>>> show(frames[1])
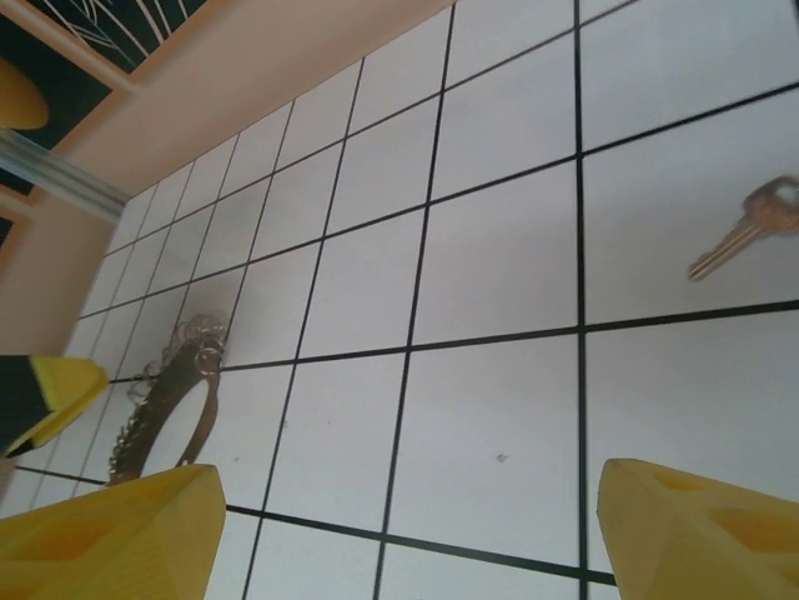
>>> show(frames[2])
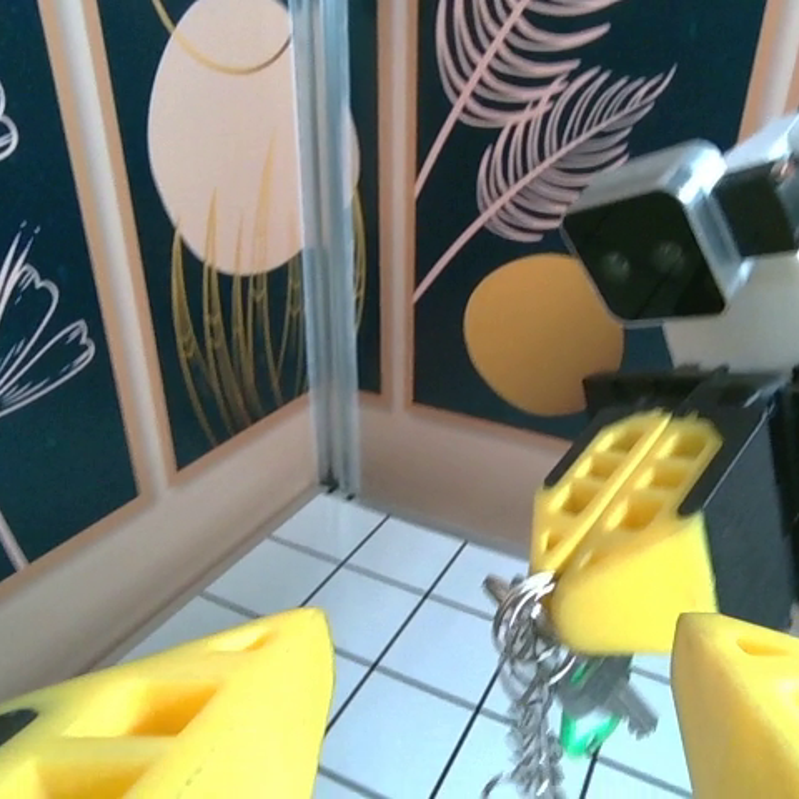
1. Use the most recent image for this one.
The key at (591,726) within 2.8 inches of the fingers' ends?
No
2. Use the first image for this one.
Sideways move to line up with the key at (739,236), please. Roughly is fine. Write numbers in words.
Right five inches
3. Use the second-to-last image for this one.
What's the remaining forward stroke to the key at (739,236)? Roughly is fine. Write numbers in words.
Five inches
